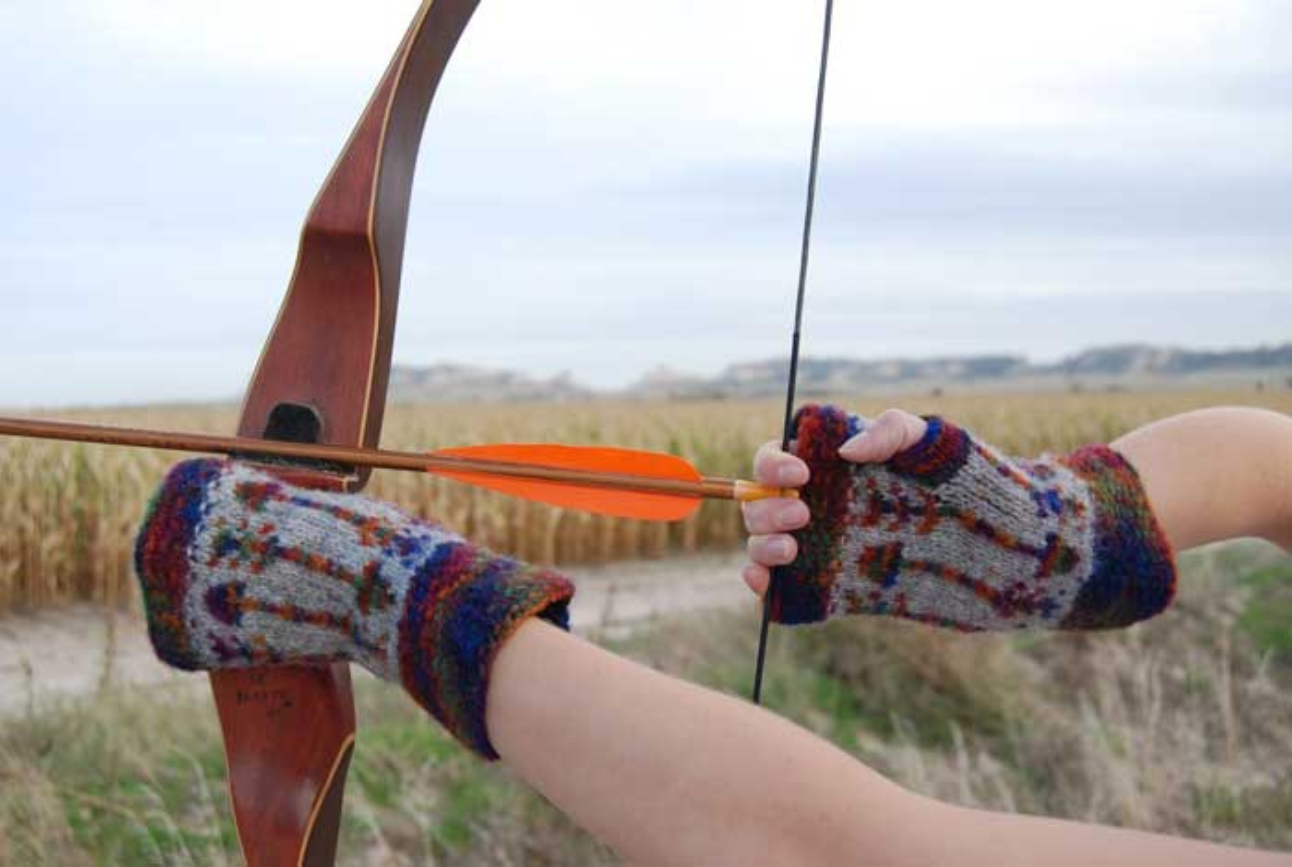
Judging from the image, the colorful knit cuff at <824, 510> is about 0.10 meters long.
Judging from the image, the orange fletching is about 0.12 meters long.
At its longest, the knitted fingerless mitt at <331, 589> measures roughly 0.18 meters.
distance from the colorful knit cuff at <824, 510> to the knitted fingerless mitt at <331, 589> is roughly 0.22 meters
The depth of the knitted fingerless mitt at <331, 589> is 0.78 meters.
